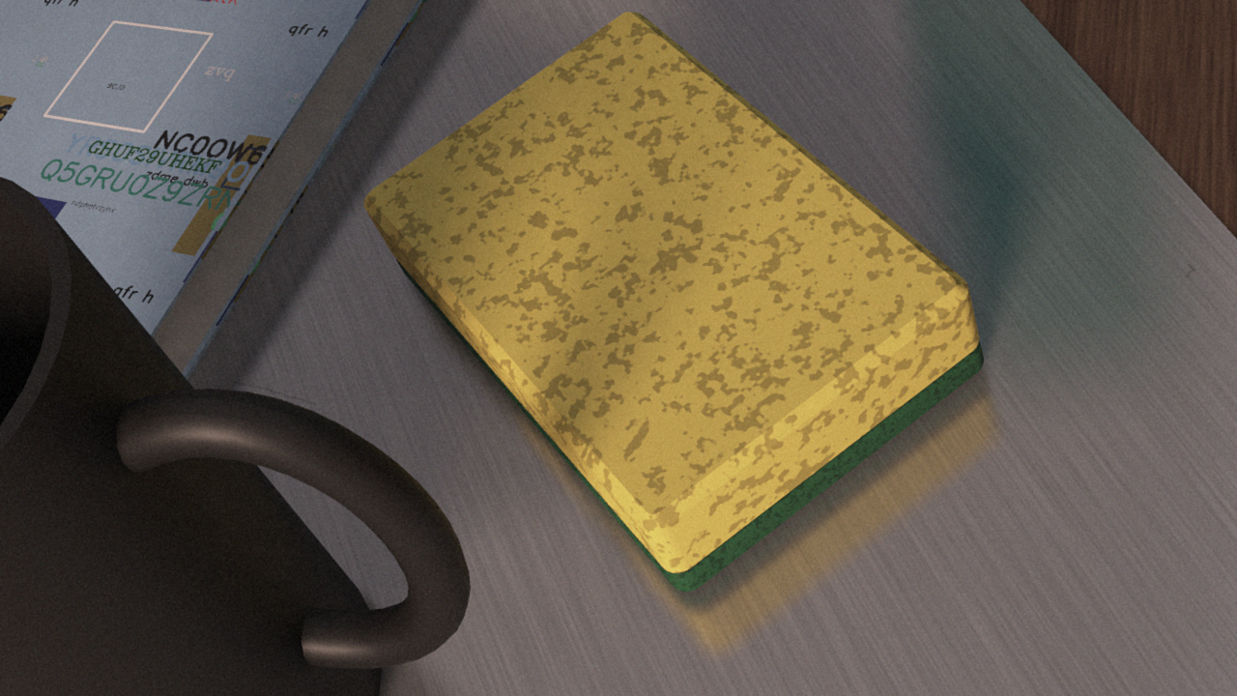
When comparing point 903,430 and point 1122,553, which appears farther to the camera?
point 903,430

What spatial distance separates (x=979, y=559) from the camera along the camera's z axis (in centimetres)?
31.1

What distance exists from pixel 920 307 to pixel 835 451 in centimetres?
3.0

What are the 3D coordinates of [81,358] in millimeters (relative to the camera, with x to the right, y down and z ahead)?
(-74, 1, 247)

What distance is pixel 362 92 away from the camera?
42.9 centimetres

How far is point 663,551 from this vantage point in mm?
312

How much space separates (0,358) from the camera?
30.7cm

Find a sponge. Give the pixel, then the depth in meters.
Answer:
(676,293), 0.333 meters

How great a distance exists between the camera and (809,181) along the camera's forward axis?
34.0cm

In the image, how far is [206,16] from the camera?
0.438m

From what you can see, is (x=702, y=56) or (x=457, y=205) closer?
(x=457, y=205)

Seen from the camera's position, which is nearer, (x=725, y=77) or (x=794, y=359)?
(x=794, y=359)

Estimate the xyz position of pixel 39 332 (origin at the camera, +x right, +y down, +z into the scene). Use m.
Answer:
(-0.098, -0.003, 0.302)

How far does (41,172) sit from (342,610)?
15.9cm

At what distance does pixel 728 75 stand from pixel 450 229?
0.261ft

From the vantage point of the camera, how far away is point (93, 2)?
0.455 m

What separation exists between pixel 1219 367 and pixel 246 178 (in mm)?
210

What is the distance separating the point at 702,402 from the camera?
31.7 centimetres
